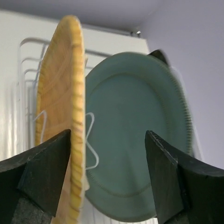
As seen in the photo, which lies farther from the camera: point column 107, row 9 or point column 164, row 75?
point column 107, row 9
Which is farther out, the teal-grey plate at column 135, row 140 or point column 165, row 179?
the teal-grey plate at column 135, row 140
Check which of point column 120, row 122 and point column 174, row 142 is farther from the camera.
point column 120, row 122
closest to cam between point column 129, row 200 and point column 0, row 30?
point column 129, row 200
Q: distance between point column 129, row 200 and the teal-grey plate at column 135, row 140?
approx. 7.3 cm
